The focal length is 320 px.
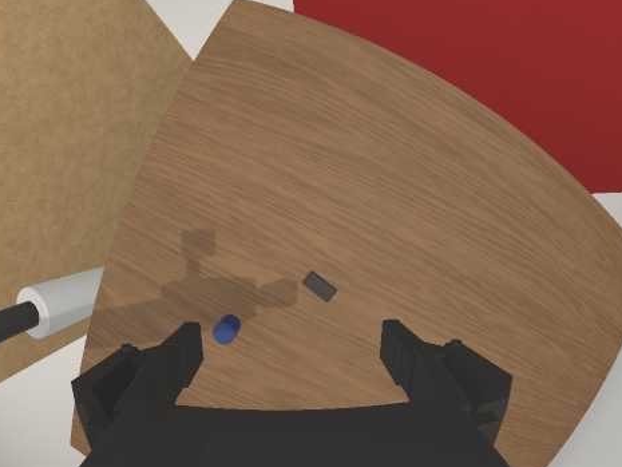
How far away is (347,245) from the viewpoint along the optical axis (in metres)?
0.38

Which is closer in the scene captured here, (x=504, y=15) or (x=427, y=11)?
(x=504, y=15)

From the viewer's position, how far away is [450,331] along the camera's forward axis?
0.39 metres

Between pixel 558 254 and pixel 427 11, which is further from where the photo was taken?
pixel 427 11

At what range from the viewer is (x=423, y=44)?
568mm

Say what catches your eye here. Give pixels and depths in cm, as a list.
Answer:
- block (320, 287): 37.1 cm
- cylinder (226, 329): 34.8 cm

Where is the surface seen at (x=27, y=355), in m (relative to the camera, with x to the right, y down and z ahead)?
(-0.665, 0.281, 0.496)

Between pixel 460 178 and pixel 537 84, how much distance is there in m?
0.35

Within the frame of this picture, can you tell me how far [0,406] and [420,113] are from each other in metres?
2.58

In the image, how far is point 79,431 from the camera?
1.292 feet

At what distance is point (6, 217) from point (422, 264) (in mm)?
652

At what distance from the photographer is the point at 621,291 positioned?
1.283ft

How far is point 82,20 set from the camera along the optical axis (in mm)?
335

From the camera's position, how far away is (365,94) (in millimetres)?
373

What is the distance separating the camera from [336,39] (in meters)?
0.37

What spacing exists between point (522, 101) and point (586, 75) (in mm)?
195

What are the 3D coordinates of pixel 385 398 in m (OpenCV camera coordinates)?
(0.108, 0.225, 0.393)
